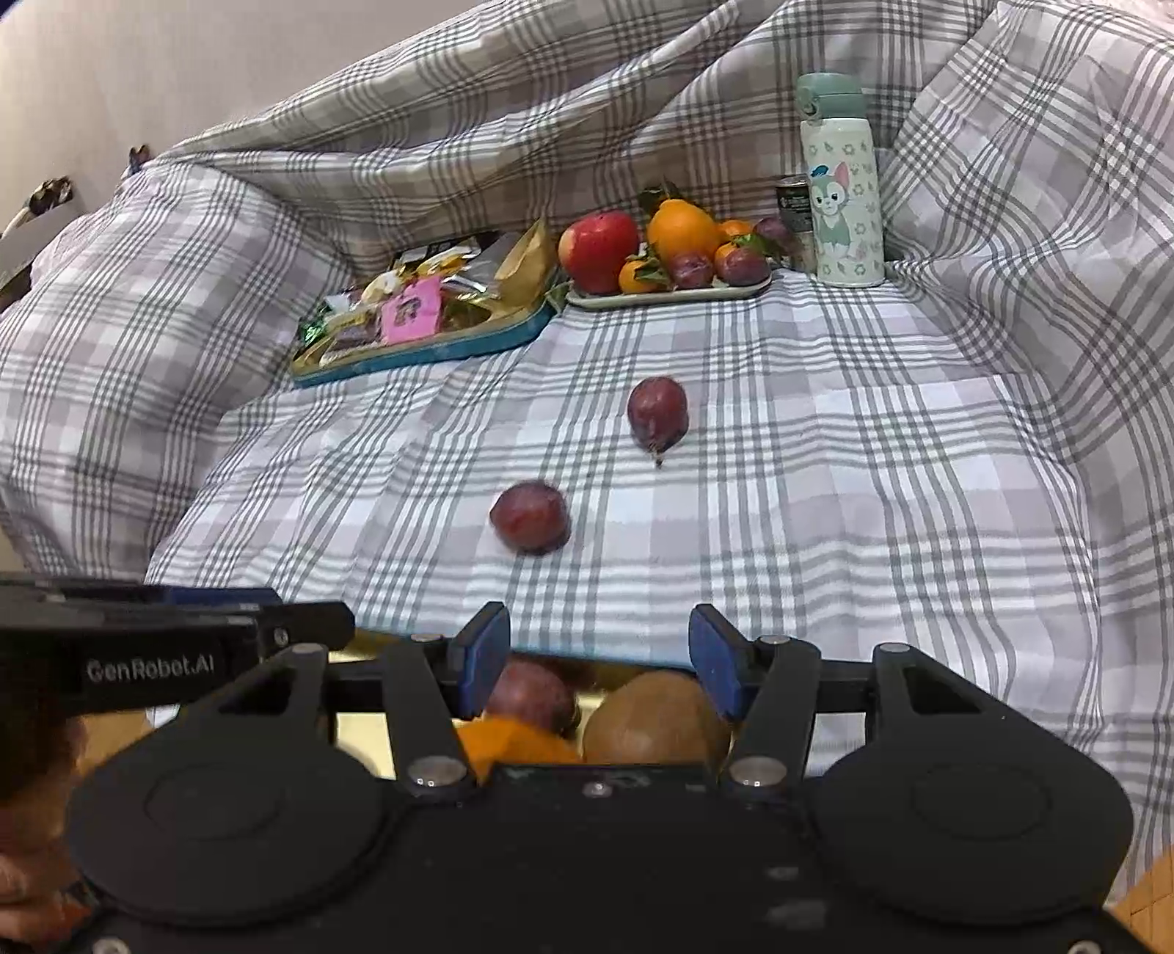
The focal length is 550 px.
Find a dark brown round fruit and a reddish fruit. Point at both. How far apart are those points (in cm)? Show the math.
Dark brown round fruit: at (532, 521), depth ≈ 28.2 cm
Reddish fruit: at (596, 246), depth ≈ 46.2 cm
Offset in the image plane ≈ 23.4 cm
Depth offset = 46.2 - 28.2 = 18.0 cm
Total distance = √(offset in the image plane² + depth offset²) = √(23.4² + 18.0²) = 29.5 cm
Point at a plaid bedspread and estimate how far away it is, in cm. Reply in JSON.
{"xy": [935, 459], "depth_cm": 26.8}
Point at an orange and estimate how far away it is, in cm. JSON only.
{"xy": [679, 230], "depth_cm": 45.5}
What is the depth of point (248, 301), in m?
0.515
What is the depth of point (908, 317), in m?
0.374
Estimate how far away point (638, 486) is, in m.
0.315
